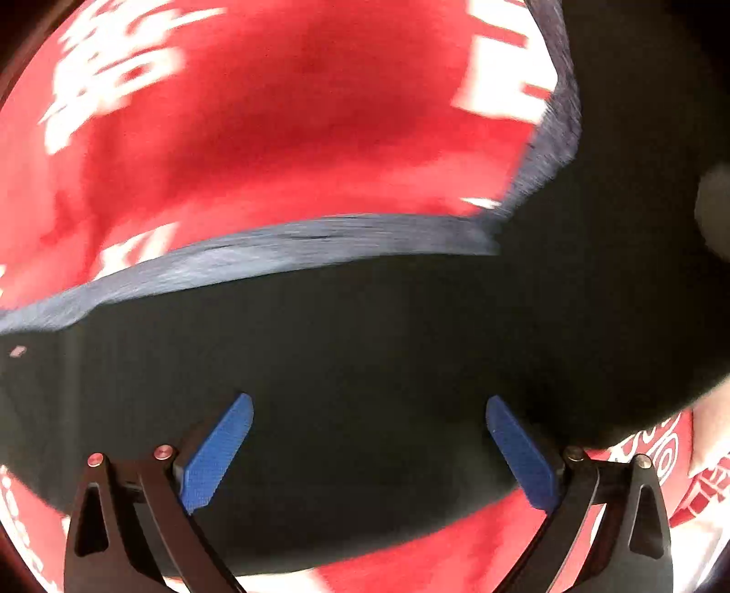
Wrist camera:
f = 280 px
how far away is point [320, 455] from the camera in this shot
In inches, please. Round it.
4 inches
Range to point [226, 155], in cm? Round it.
16 centimeters
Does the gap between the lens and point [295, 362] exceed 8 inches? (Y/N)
N
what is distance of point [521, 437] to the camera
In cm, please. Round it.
8 centimeters
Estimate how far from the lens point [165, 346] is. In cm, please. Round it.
13 centimeters
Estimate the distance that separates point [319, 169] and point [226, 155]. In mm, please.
67 millimeters
